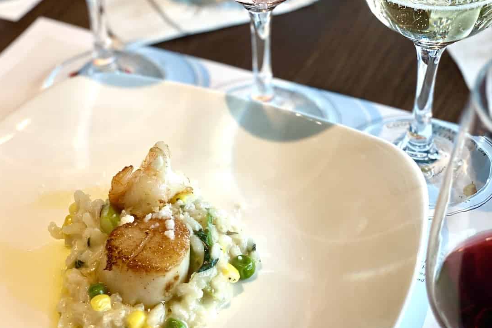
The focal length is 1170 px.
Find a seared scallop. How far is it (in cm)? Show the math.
Position in the image: (145, 261)
Endpoints: (105, 284), (189, 235)
Size in the image = √((189 − 105)² + (284 − 235)²) = 97 px
Physical size ≈ 4.0 cm
Depth = focal length × physical size / size in the image = 1170 × 4.0 / 97 = 48.2 cm
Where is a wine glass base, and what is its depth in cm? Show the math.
Position in the image: (88, 71)
Endpoints: (49, 73), (158, 65)
Size in the image = √((158 − 49)² + (73 − 65)²) = 109 px
Physical size ≈ 6.3 cm
Depth = focal length × physical size / size in the image = 1170 × 6.3 / 109 = 67.6 cm
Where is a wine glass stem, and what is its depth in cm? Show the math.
Position in the image: (425, 104)
Endpoints: (420, 159), (429, 47)
Size in the image = √((429 − 420)² + (159 − 47)²) = 112 px
Physical size ≈ 5.5 cm
Depth = focal length × physical size / size in the image = 1170 × 5.5 / 112 = 57.5 cm
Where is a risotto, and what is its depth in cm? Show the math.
Position in the image: (149, 257)
Endpoints: (58, 305), (238, 211)
Size in the image = √((238 − 58)² + (305 − 211)²) = 203 px
Physical size ≈ 8.5 cm
Depth = focal length × physical size / size in the image = 1170 × 8.5 / 203 = 49.0 cm
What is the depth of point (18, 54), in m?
0.690
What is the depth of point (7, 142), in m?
0.554
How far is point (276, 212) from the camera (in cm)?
52.4
